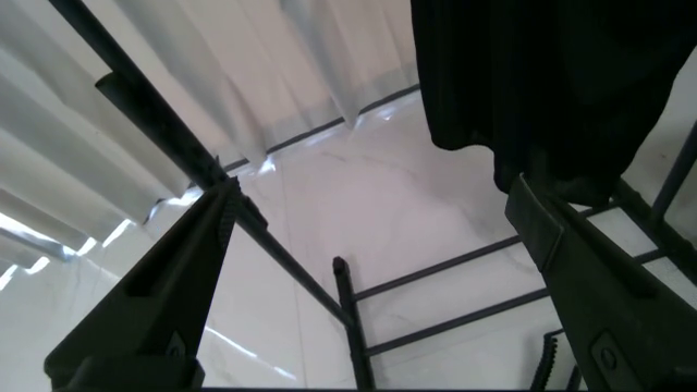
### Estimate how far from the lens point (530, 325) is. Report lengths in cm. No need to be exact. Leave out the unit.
75

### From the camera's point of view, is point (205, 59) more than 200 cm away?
No

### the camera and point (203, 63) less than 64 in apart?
Yes

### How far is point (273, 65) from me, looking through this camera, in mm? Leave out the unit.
1170

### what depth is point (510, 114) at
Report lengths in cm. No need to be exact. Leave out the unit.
45

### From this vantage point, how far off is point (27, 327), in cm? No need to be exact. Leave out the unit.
128

